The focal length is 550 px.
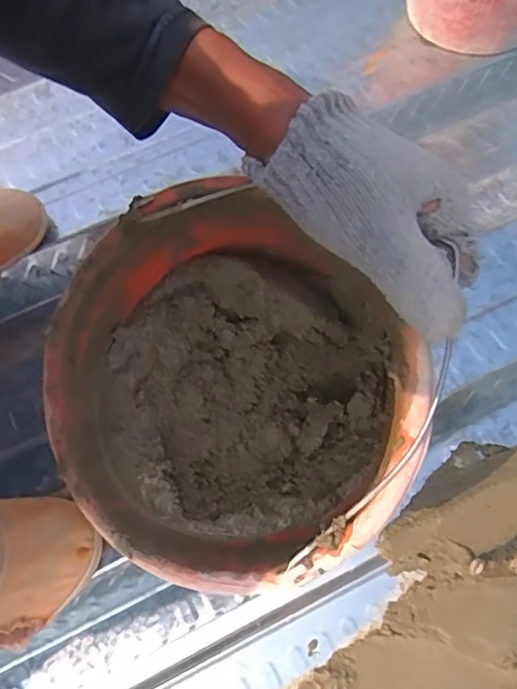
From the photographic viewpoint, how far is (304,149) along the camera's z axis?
0.881 ft

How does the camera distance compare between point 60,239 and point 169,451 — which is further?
point 60,239

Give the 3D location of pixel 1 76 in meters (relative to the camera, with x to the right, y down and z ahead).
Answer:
(-0.340, -0.353, 0.724)

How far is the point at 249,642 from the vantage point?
1.527ft

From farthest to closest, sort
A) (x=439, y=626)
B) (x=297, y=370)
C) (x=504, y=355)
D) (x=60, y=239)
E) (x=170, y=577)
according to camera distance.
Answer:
(x=60, y=239), (x=504, y=355), (x=439, y=626), (x=297, y=370), (x=170, y=577)

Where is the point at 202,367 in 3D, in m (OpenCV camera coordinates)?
(-0.041, 0.017, 0.399)

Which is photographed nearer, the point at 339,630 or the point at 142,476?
the point at 142,476

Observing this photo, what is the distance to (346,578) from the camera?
1.582 ft

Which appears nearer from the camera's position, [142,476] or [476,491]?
[142,476]

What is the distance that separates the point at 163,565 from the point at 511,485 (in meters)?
0.326

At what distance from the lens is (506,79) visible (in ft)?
2.301

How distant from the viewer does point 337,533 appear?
29.1cm

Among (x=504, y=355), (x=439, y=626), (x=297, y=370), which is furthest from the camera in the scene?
(x=504, y=355)

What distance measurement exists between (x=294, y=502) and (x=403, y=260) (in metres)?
0.177

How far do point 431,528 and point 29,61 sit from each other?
465mm

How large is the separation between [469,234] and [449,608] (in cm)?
35.0

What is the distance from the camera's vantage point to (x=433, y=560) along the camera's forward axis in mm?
486

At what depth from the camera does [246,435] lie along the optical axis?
408 mm

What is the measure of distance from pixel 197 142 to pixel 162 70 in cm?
33.0

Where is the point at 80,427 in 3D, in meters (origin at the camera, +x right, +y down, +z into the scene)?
(-0.124, 0.058, 0.377)

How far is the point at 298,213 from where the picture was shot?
28.3cm

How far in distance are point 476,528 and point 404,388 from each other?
0.261 m

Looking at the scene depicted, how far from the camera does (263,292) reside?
0.388 m
